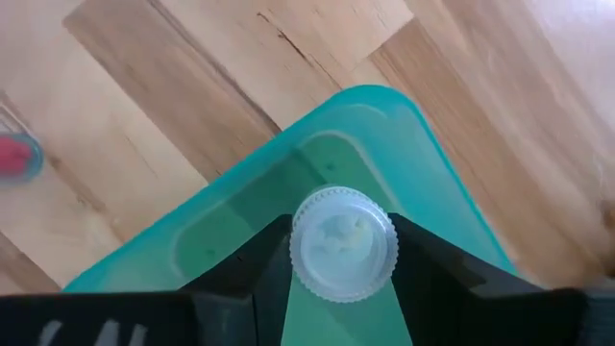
1. Robot self-check: advance 0.2 m in gripper direction; still short of the teal bin near (379, 101)?
No.
2. For the fingers to point straight at the teal bin near (379, 101), how much horizontal and vertical travel is needed, in m? No need to be exact.
About 0.02 m to the right and 0.03 m up.
3. Camera-to-white ribbed cap near (343, 244) range, in m? No need to be exact.
That's 0.09 m.
